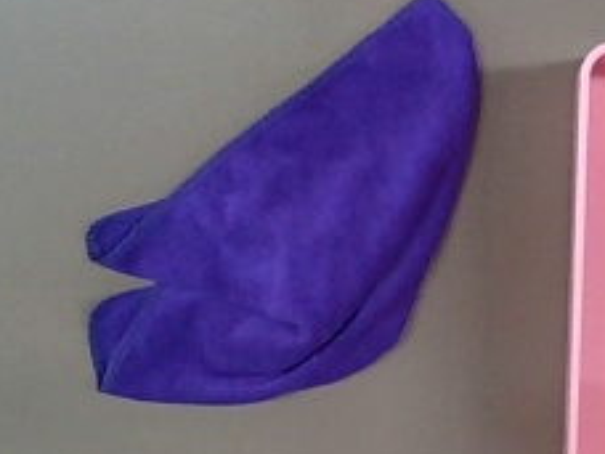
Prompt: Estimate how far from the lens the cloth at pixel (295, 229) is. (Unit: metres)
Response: 0.587 metres

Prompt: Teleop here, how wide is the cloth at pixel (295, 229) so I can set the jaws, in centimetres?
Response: 15.2 centimetres

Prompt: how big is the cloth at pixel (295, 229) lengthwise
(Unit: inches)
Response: 10.8 inches

